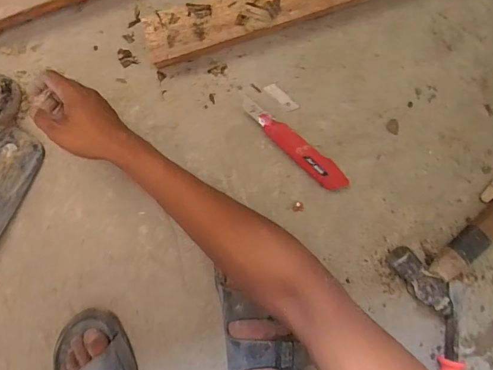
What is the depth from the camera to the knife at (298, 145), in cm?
50.9
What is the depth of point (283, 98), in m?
0.52
